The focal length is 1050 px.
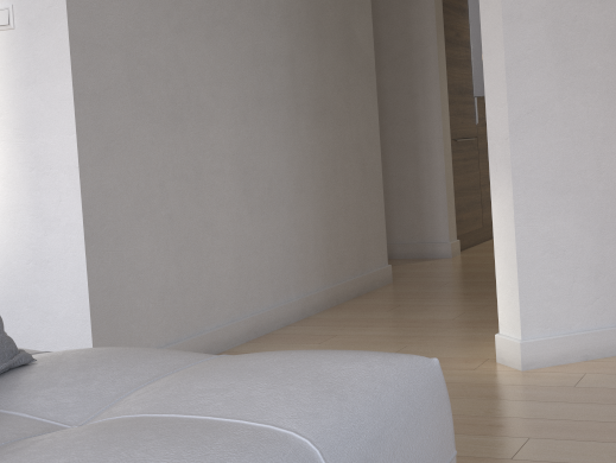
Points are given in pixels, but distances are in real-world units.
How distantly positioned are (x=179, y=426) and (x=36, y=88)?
2278 mm

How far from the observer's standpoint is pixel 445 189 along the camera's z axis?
666 centimetres

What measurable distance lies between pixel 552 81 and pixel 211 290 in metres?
1.55

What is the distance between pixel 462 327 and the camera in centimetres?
430

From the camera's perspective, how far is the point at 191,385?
165 cm

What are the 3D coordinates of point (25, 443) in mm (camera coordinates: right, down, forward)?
(-365, 273, 1400)

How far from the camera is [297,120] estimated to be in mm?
4813

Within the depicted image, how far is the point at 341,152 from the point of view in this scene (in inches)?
206

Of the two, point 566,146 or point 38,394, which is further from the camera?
point 566,146

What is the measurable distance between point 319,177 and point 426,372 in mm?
3260

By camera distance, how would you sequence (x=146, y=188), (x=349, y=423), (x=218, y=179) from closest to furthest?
(x=349, y=423) < (x=146, y=188) < (x=218, y=179)

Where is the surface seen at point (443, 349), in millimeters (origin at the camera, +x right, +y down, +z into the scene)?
(500, 435, 3885)

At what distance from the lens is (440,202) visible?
21.9 ft

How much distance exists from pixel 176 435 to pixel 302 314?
3.40 meters

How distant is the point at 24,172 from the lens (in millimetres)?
3525

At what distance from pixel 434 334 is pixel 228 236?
35.9 inches

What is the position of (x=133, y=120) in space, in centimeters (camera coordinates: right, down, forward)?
(-61, -39, 369)

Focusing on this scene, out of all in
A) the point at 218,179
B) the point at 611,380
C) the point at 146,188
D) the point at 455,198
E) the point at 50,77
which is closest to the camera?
the point at 611,380

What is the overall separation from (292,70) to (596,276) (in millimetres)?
1855

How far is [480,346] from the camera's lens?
12.8 feet

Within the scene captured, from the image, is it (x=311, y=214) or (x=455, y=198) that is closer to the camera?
(x=311, y=214)

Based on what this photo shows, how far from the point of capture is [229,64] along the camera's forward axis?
14.1ft

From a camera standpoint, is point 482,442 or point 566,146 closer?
point 482,442
